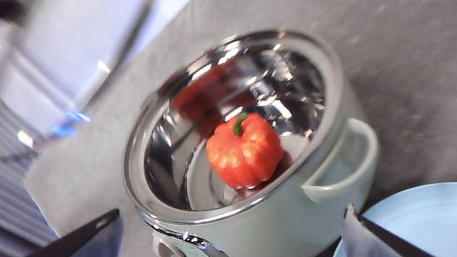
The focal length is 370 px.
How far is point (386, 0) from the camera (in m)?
0.543
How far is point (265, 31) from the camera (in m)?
0.389
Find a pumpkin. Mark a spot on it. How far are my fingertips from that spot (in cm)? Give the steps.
Where the fingertips would meet: pixel (232, 218), depth ≈ 13.4 cm
Pumpkin: pixel (245, 151), depth ≈ 36.4 cm
Ahead = object depth − fingertip depth = 36.4 − 13.4 = 23.0 cm
Right of the fingertips ≈ 1.2 cm
Down from the fingertips ≈ -2.1 cm
Straight-line distance = √(ahead² + right² + down²) = √(23.0² + 1.2² + (-2.1)²) = 23.1 cm
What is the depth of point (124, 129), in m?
0.691
